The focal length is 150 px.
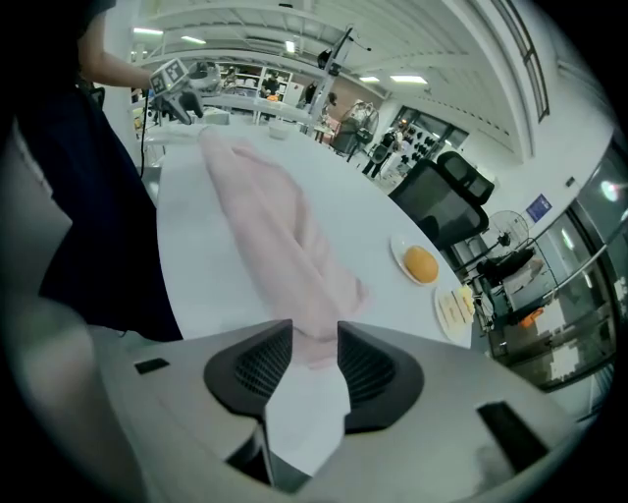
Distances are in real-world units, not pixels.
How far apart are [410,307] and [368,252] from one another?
0.146 metres

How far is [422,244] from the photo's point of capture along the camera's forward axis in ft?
1.424

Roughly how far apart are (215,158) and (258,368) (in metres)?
0.455

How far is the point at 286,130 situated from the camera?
52.5cm

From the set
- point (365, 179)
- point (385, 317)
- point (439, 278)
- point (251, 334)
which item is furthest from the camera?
point (365, 179)

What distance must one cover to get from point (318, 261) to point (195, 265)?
186 millimetres

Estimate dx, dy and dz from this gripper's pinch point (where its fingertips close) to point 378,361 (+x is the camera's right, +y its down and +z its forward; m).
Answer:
(0.041, 0.007, -0.043)

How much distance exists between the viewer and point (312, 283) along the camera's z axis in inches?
8.64

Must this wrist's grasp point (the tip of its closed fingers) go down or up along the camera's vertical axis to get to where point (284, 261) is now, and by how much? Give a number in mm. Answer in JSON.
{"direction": "up", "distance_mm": 30}

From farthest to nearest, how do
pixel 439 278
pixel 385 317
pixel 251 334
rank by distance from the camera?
pixel 439 278 → pixel 385 317 → pixel 251 334

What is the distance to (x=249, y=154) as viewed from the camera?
36.8cm

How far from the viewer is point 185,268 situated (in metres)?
0.164

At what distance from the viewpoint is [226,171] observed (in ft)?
0.978

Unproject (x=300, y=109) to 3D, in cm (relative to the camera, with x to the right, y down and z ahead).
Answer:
(-15.9, -160.5, 136.1)

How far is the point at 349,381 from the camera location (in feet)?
0.281

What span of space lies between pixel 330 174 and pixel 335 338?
474 mm

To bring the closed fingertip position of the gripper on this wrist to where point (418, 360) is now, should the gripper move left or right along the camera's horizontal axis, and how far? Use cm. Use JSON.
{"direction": "right", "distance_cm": 5.4}

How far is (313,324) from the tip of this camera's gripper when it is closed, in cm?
9.4

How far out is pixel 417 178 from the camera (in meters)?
0.735

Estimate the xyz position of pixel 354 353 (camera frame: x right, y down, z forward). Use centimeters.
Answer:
(2.7, 7.0, 8.3)

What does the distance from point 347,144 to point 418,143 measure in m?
3.620

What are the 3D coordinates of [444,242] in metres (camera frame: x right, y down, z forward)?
(0.666, -0.023, 0.616)

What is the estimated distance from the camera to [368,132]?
150.3cm

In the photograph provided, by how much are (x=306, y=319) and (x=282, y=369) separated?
3.86 inches

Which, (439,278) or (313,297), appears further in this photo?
(439,278)

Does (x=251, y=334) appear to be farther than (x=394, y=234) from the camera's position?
No
